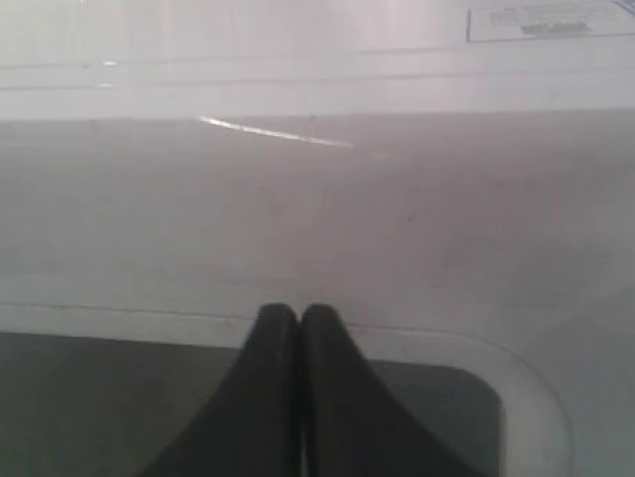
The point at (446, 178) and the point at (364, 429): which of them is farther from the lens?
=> the point at (446, 178)
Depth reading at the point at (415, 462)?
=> It's about 0.07 m away.
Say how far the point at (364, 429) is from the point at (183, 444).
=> Straight line: 0.02 m.
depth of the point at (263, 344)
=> I'd estimate 0.10 m.
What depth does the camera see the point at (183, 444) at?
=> 0.08 m or so.
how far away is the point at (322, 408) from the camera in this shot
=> Depth: 0.09 m.
